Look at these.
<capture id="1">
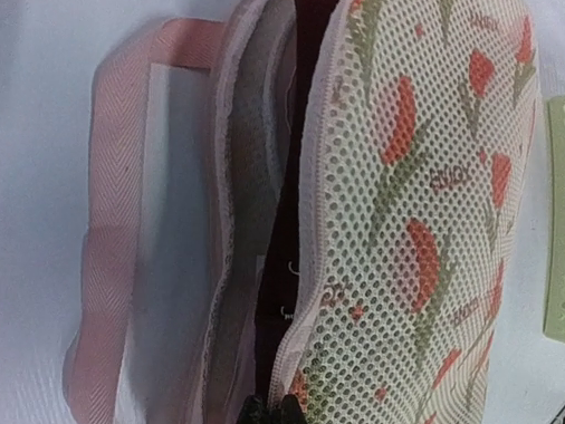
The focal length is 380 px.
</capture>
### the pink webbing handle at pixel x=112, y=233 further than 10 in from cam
No

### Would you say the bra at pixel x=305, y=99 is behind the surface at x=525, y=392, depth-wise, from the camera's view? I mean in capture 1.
No

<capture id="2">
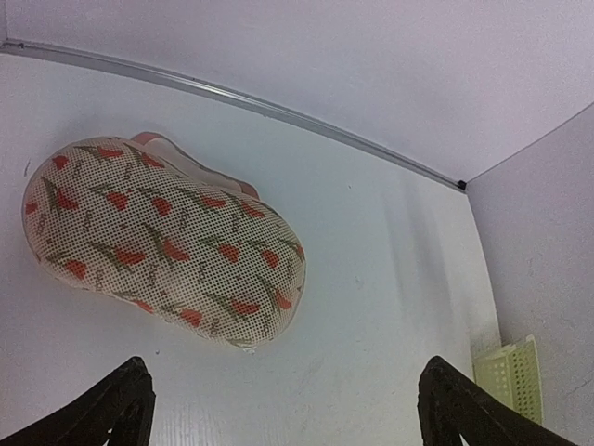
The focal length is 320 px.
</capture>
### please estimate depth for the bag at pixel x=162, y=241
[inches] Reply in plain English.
About 11.0 in.

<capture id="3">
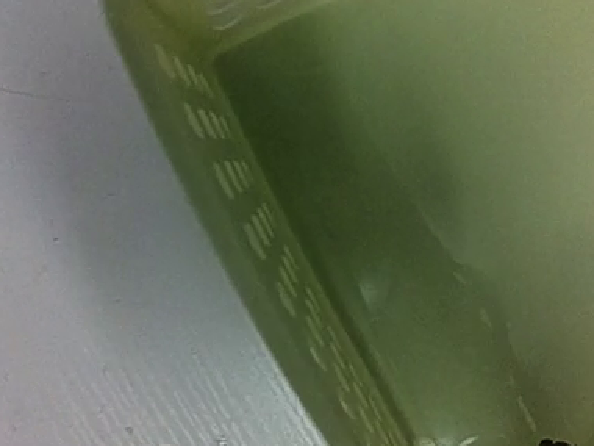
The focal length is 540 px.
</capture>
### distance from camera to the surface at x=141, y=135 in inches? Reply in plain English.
The camera is 7.4 in from the surface at x=141, y=135.

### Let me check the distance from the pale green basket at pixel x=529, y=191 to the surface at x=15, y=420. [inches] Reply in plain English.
My estimate is 9.0 in.

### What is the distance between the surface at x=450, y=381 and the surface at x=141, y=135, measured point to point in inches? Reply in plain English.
I'd say 5.9 in.

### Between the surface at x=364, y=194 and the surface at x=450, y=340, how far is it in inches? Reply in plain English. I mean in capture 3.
Just about 2.6 in.

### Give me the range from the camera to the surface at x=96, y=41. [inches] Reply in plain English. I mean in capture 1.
4.8 in from the camera.

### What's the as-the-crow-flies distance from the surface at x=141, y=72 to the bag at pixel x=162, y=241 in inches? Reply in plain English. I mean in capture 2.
About 12.3 in.

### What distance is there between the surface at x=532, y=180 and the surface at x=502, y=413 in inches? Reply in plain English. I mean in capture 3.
Around 3.8 in, point to point.

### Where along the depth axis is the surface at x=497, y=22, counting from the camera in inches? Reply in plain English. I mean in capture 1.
It's roughly 5.7 in from the lens.

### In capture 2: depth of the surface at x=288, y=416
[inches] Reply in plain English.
It's roughly 12.7 in from the lens.

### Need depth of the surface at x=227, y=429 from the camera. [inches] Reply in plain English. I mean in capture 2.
11.2 in from the camera.

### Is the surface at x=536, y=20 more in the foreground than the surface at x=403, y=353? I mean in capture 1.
No

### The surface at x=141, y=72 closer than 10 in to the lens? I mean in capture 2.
No

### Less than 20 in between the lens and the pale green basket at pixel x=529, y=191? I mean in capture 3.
Yes

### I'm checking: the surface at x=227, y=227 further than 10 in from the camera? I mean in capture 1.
No

